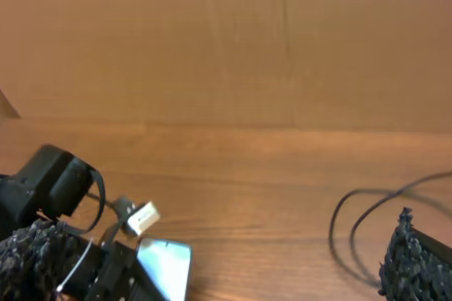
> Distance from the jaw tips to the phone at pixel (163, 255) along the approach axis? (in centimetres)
24.7 cm from the fingertips.
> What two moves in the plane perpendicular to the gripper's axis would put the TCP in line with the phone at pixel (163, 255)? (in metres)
Shift 0.085 m left and 0.269 m down.
